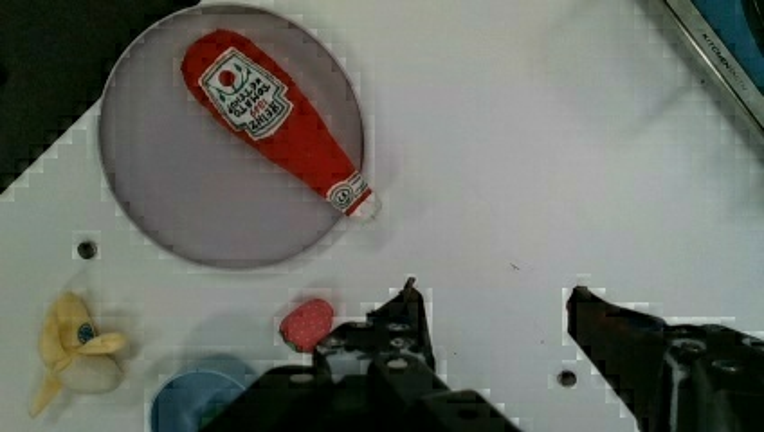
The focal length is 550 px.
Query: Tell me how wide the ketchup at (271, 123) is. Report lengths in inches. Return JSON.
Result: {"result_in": 2.5}
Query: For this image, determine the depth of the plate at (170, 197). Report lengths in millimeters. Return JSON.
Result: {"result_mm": 525}
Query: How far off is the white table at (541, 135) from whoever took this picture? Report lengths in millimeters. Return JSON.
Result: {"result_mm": 540}
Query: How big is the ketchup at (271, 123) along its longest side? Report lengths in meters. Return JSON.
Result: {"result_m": 0.217}
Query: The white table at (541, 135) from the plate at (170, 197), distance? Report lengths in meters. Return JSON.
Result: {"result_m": 0.359}
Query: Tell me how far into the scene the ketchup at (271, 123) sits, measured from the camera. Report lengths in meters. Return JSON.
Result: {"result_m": 0.490}
